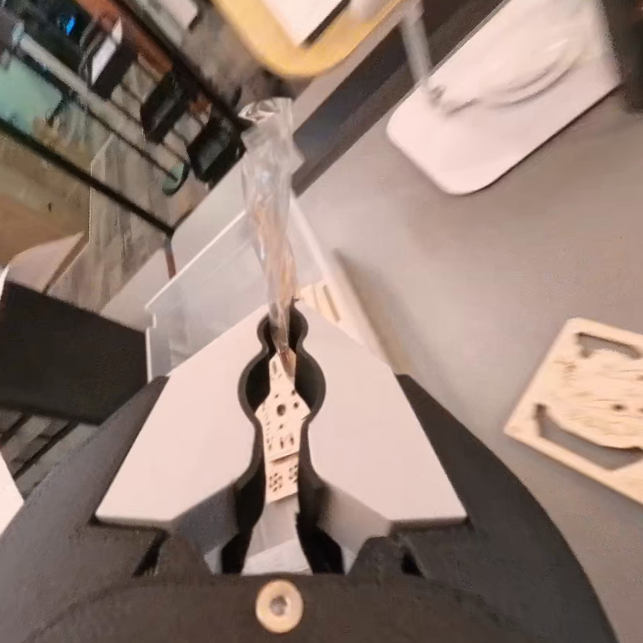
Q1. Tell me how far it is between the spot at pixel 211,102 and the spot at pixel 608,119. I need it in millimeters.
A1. 1893 millimeters

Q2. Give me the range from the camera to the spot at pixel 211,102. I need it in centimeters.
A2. 181.7 centimeters

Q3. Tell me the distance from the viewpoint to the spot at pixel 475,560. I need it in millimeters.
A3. 59 millimeters

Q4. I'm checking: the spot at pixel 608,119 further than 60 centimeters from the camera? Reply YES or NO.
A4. NO

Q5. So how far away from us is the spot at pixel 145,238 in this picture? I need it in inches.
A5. 90.2 inches

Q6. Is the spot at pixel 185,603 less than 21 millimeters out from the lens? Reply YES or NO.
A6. NO

